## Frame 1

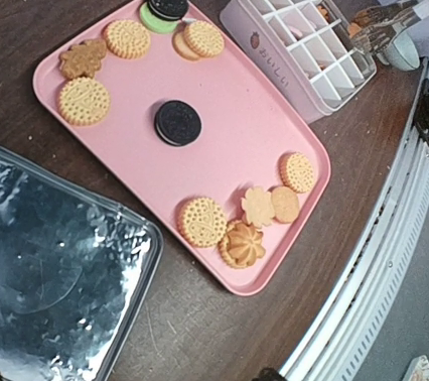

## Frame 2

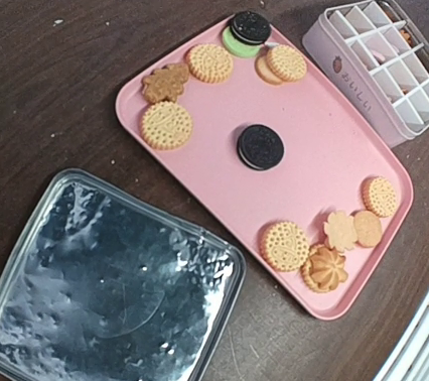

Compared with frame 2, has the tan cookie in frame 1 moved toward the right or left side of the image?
left
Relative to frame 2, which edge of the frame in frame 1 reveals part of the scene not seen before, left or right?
right
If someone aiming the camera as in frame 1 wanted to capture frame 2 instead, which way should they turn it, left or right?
left
